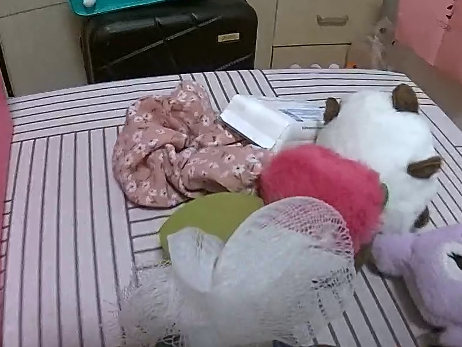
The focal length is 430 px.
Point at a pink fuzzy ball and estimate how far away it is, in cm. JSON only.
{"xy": [312, 170], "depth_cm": 17.9}
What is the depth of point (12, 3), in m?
0.80
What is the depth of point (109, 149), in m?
0.28
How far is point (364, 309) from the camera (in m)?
0.21
